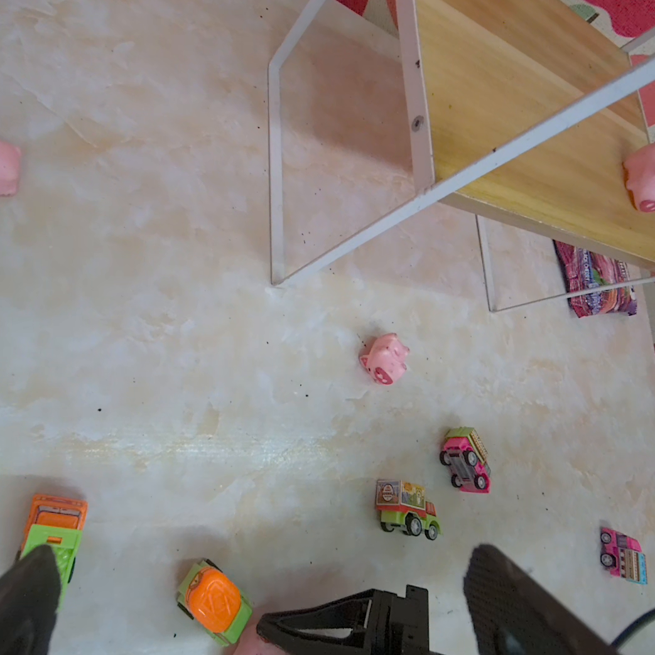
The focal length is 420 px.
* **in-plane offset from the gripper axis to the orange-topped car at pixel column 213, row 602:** 2.8 cm left and 15.6 cm down.
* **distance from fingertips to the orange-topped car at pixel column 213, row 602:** 18.1 cm.
